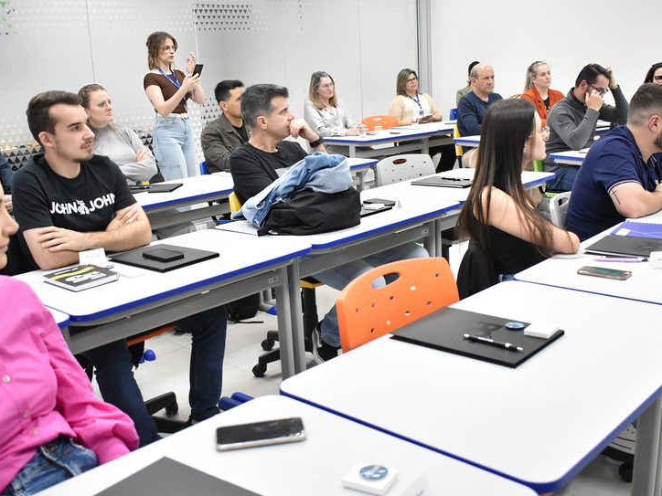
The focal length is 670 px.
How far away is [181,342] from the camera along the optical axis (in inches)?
146

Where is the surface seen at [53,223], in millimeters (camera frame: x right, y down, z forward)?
(-1046, -93, 2547)

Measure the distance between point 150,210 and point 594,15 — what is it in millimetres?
6571

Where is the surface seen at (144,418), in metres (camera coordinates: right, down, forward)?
(-0.63, 0.58, 2.27)

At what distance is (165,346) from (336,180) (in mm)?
1548

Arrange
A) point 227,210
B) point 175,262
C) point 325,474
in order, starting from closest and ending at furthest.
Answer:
point 325,474 < point 175,262 < point 227,210

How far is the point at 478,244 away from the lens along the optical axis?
2.48 m

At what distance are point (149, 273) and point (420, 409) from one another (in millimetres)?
1303

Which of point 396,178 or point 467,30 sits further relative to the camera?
point 467,30

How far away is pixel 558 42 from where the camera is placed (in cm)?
837

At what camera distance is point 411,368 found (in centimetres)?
147

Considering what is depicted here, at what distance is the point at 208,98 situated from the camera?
7035 millimetres

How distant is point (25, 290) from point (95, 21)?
5.27 metres

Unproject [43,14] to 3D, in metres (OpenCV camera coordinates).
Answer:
(-2.42, -1.97, 5.72)

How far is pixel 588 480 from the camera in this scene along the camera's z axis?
2203 millimetres

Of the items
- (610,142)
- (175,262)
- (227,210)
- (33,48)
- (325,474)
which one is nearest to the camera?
(325,474)

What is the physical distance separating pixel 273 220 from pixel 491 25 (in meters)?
7.12

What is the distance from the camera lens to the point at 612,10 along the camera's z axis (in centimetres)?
792

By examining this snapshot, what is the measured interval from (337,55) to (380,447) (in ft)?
25.1

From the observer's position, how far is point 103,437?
1443 mm

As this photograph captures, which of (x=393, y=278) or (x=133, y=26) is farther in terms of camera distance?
(x=133, y=26)

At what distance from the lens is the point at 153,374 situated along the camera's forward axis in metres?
3.31

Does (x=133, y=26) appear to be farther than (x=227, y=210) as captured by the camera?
Yes
